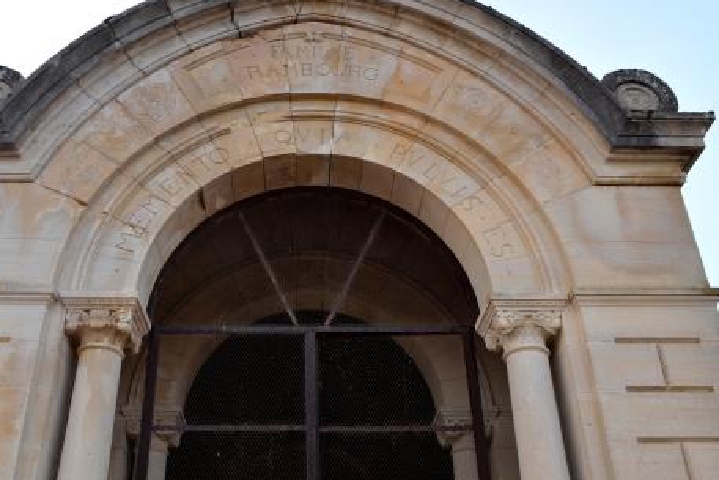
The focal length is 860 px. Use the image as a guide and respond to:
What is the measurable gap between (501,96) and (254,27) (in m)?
2.92

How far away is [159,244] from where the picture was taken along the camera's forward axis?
893 cm

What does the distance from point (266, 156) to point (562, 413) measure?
13.2 feet

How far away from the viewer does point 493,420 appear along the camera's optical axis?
10.8 meters

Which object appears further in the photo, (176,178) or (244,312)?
(244,312)

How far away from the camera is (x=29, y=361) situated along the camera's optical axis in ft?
25.0

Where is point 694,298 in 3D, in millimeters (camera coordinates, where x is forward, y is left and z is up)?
(8324, -3174, -550)

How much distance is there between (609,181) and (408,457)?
729 cm

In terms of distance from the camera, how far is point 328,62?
9.78 meters

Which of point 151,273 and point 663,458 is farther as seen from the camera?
point 151,273

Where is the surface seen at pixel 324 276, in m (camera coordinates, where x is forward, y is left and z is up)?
(12.48, 0.51, -0.53)

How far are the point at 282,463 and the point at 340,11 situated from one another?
9.84 meters

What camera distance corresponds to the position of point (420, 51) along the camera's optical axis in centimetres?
978

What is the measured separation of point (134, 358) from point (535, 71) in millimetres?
5958

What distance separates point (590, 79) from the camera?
9.17 m

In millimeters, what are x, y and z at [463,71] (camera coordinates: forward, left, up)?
(9663, -1164, 1892)

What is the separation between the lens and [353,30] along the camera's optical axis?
993 cm

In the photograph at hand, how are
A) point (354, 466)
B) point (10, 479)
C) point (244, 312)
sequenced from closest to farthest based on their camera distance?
point (10, 479)
point (244, 312)
point (354, 466)

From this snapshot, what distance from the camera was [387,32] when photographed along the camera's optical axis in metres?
9.84

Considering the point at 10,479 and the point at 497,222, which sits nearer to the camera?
the point at 10,479

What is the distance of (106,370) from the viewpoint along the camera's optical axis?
790 centimetres

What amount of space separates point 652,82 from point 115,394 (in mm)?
6584

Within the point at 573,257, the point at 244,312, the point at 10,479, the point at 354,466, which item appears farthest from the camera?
the point at 354,466
